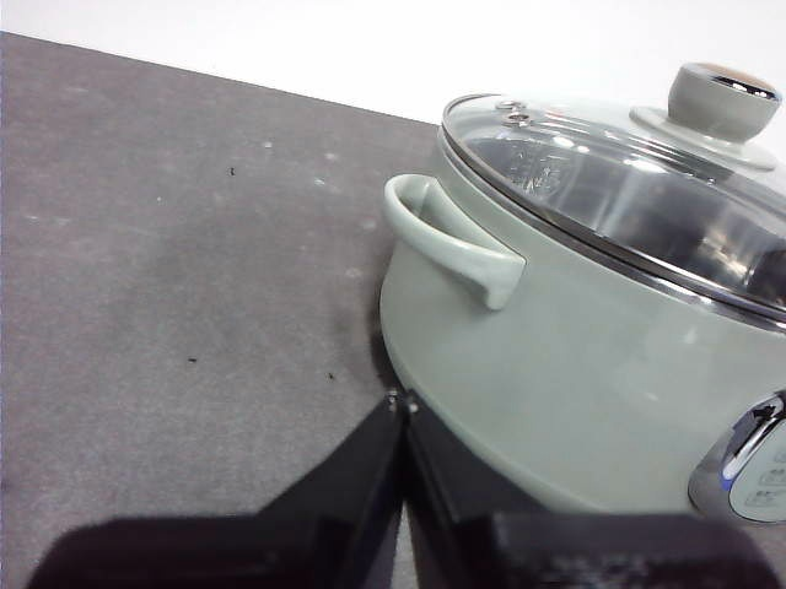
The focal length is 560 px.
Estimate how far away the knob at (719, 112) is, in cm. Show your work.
Physical span ≈ 3.3 cm
Edge pixels: (711, 137), (734, 70)
Apparent span = sqrt((734 - 711)^2 + (137 - 70)^2) = 71 px
Distance = focal length * physical span / apparent span = 560 * 3.3 / 71 = 26.0 cm
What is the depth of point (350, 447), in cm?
10.0
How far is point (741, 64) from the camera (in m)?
0.838
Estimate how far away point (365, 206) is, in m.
0.508
